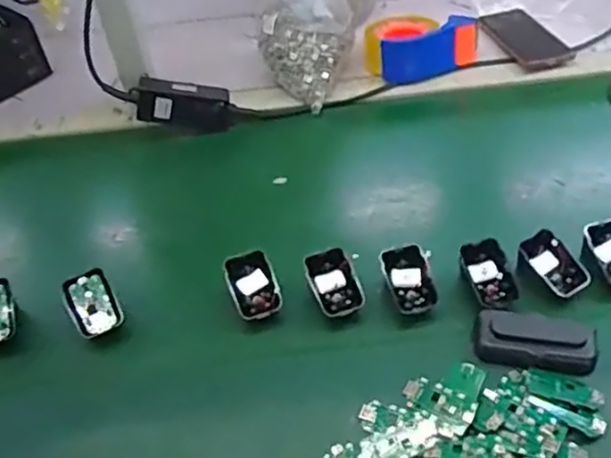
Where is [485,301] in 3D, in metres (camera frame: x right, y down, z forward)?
(0.177, 0.071, 0.639)

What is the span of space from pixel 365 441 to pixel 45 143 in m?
0.560

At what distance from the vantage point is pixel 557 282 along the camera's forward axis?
0.640 m

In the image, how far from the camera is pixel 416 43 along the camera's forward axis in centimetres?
89.0

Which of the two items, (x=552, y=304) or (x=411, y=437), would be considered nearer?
(x=411, y=437)

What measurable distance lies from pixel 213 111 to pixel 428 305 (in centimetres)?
39.3

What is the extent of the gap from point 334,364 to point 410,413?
0.096m

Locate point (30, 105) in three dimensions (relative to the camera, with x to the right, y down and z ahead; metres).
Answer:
(-0.403, -0.181, 0.981)

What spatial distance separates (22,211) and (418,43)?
0.562 meters

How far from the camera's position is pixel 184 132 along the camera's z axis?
2.819ft

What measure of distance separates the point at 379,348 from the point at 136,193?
1.365 feet

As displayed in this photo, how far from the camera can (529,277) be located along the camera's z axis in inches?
25.68

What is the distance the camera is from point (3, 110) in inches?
37.41

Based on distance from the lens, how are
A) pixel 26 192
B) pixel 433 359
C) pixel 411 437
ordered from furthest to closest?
pixel 26 192 > pixel 433 359 > pixel 411 437

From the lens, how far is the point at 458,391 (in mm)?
558

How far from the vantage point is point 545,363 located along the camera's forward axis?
0.577 m

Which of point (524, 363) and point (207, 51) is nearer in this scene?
point (524, 363)

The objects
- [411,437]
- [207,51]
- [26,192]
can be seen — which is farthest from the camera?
[207,51]

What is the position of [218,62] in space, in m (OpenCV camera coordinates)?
(-0.125, -0.242, 0.962)

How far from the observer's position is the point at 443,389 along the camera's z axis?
562mm

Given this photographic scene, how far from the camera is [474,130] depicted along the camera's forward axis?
35.03 inches

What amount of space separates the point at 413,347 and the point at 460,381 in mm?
79
